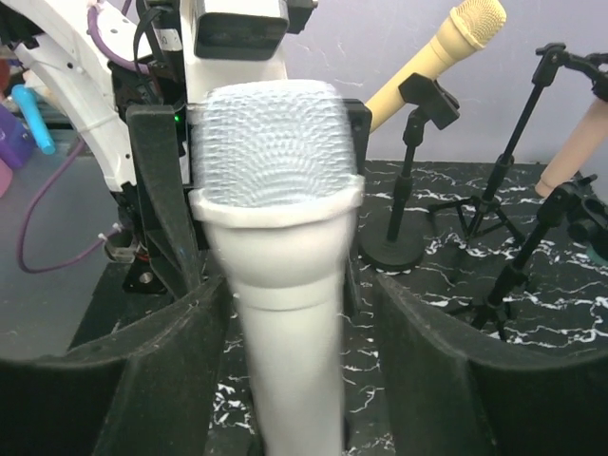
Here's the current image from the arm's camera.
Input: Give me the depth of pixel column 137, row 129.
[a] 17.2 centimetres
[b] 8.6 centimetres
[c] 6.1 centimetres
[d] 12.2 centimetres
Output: a
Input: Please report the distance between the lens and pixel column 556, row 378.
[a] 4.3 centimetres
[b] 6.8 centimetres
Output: a
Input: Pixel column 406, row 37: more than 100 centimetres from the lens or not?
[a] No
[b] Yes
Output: a
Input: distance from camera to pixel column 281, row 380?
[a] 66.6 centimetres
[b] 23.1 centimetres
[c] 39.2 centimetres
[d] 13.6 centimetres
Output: d
